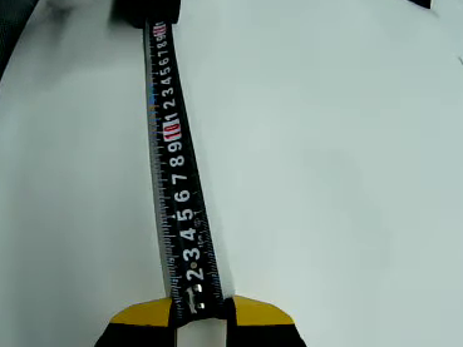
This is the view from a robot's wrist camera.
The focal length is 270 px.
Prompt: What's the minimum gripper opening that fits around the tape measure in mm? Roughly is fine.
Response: About 23 mm

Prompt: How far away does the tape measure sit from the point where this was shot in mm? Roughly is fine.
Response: About 125 mm

